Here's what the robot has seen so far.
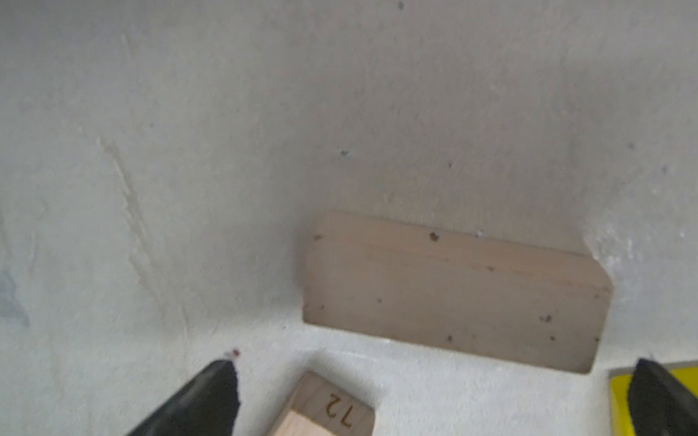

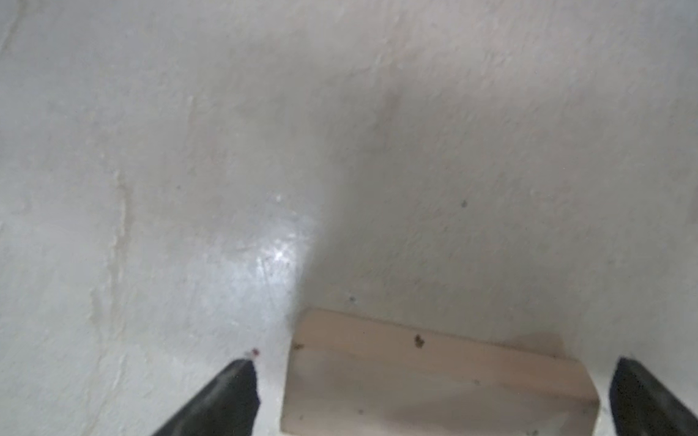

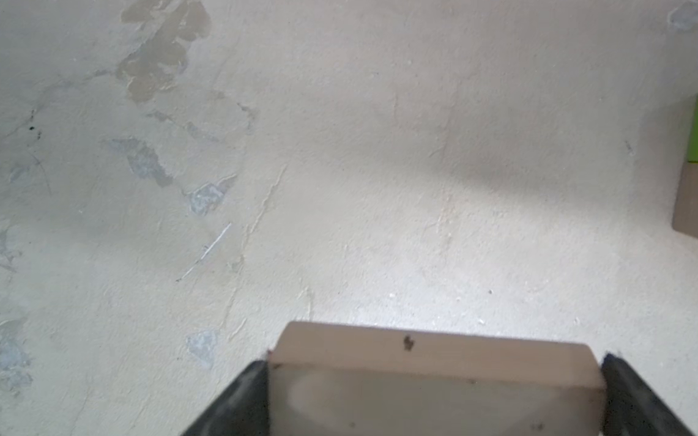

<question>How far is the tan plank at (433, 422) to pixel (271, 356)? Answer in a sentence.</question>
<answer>In the real scene, the tan plank at (433, 422) and pixel (271, 356) are separated by 0.038 m, point to point.</answer>
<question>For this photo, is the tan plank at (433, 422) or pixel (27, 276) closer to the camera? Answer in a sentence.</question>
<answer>Between the tan plank at (433, 422) and pixel (27, 276), the one that comes first in depth is the tan plank at (433, 422).</answer>
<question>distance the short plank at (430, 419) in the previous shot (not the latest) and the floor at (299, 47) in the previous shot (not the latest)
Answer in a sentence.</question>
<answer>The short plank at (430, 419) in the previous shot (not the latest) and the floor at (299, 47) in the previous shot (not the latest) are 0.087 m apart.</answer>
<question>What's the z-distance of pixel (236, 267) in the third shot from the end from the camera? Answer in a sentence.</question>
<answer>Along the camera's viewing axis, pixel (236, 267) in the third shot from the end is 0.131 m out.</answer>
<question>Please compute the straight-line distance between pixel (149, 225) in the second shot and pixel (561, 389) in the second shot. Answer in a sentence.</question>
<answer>The 3D distance between pixel (149, 225) in the second shot and pixel (561, 389) in the second shot comes to 0.111 m.</answer>
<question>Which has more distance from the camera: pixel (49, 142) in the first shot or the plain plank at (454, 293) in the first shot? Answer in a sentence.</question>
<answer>Measured from the camera, the farther of the plain plank at (454, 293) in the first shot and pixel (49, 142) in the first shot is pixel (49, 142) in the first shot.</answer>
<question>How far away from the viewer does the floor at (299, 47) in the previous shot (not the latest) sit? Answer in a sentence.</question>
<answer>The depth at the floor at (299, 47) in the previous shot (not the latest) is 0.099 m.</answer>
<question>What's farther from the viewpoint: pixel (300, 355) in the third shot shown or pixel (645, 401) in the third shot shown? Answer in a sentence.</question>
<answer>Given pixel (300, 355) in the third shot shown and pixel (645, 401) in the third shot shown, the farther one from the lens is pixel (300, 355) in the third shot shown.</answer>
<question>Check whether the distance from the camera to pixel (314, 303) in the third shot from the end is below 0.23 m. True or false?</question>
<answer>true</answer>
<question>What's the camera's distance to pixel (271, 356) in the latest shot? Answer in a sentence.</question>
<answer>Looking through the camera, pixel (271, 356) in the latest shot is about 0.103 m away.</answer>
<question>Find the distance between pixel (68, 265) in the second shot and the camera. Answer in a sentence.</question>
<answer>The estimated depth of pixel (68, 265) in the second shot from the camera is 0.131 m.</answer>
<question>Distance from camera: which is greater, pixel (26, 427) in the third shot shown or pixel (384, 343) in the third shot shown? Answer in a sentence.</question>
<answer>Comparing pixel (384, 343) in the third shot shown and pixel (26, 427) in the third shot shown, the more distant object is pixel (26, 427) in the third shot shown.</answer>
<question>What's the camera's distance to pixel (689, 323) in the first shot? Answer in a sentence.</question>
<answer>Pixel (689, 323) in the first shot has a depth from the camera of 0.104 m.</answer>
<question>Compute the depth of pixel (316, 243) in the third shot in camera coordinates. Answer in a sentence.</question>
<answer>Along the camera's viewing axis, pixel (316, 243) in the third shot is 0.214 m out.</answer>
